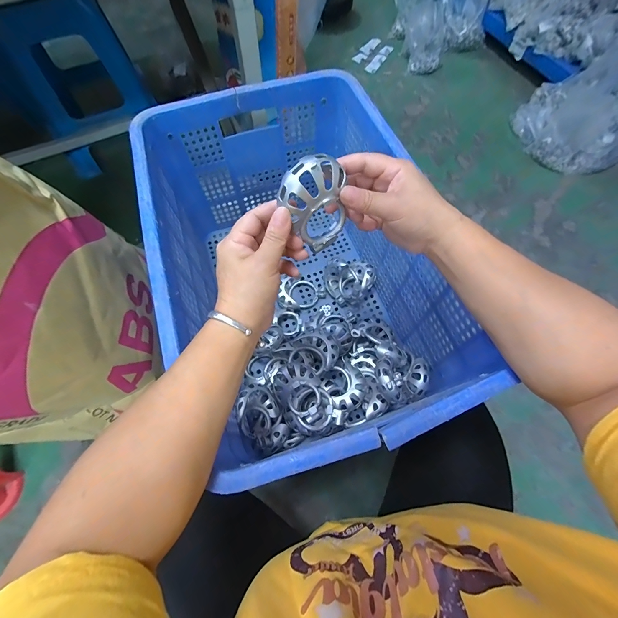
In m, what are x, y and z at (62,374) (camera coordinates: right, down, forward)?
(-0.292, 0.077, 0.357)

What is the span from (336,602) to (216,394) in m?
0.148

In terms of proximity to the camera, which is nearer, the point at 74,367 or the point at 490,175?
the point at 74,367

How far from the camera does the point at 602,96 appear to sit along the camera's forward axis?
1030mm

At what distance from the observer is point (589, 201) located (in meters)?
1.061

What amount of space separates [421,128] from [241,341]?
1.419m

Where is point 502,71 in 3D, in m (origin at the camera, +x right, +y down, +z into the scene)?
(0.935, -1.148, 1.458)

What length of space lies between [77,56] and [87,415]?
1435 mm

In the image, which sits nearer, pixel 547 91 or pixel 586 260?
pixel 586 260

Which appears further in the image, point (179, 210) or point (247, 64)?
point (247, 64)

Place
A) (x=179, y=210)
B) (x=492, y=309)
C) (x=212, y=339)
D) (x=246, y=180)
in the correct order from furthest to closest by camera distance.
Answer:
(x=246, y=180) → (x=179, y=210) → (x=492, y=309) → (x=212, y=339)

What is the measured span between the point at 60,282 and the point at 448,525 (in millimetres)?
461

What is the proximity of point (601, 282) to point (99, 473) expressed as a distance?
131.8cm

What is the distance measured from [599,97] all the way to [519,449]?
3.972 ft

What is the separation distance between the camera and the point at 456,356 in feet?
1.373

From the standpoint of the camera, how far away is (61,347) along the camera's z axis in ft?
1.157

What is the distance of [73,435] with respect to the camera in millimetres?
507

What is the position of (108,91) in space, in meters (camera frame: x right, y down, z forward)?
(-0.852, -0.923, 1.279)

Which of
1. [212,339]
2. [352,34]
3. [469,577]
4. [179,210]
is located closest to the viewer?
[469,577]

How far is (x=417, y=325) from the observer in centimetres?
50.7

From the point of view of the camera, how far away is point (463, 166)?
120.5cm

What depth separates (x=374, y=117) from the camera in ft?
1.455

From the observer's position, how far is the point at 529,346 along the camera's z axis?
0.825 feet
